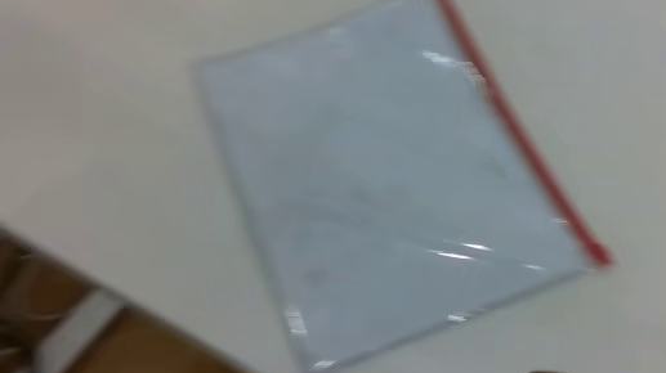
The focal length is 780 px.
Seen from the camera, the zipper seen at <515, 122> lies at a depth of 0.65 metres.
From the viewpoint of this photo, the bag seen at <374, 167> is 0.62 metres away.
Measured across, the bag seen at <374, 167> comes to 0.23 metres.
